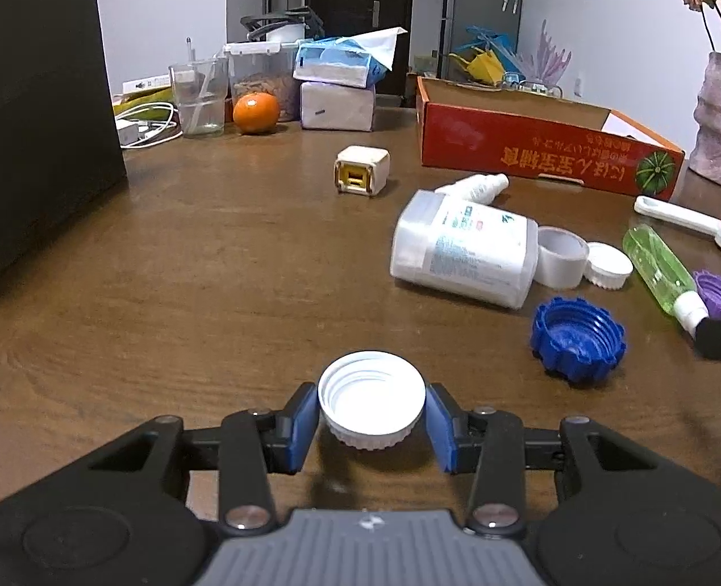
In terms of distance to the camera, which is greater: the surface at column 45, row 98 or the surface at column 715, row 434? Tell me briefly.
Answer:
Farther: the surface at column 45, row 98
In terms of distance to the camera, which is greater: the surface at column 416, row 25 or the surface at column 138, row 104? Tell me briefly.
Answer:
Farther: the surface at column 416, row 25
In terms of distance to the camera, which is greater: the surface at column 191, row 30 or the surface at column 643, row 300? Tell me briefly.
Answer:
Farther: the surface at column 191, row 30
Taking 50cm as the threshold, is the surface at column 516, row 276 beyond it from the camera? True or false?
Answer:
false
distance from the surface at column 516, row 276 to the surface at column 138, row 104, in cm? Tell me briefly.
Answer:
roughly 65.7cm
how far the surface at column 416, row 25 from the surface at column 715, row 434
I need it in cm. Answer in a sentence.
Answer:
It's about 493.8cm.
